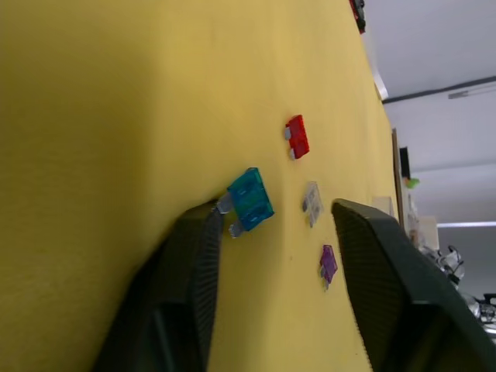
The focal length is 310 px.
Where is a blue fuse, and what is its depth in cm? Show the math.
Pixel: (249, 200)
Edges: (234, 182), (256, 224)
Size in the image = √((256 - 234)² + (224 - 182)²) = 47 px
True size ≈ 1.6 cm
Depth = focal length · true size / size in the image = 310 · 1.6 / 47 = 10.6 cm
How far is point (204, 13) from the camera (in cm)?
9.7
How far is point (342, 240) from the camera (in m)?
0.091
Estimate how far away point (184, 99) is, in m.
0.086
